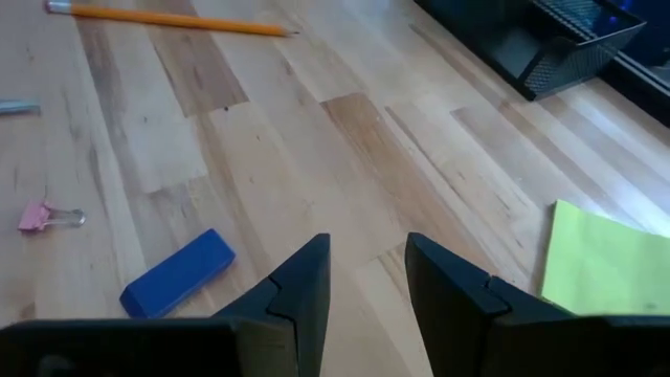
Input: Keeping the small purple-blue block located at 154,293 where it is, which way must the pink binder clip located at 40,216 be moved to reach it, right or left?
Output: right
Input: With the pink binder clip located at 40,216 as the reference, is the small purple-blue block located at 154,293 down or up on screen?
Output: down
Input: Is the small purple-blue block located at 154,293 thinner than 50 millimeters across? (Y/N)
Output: Y
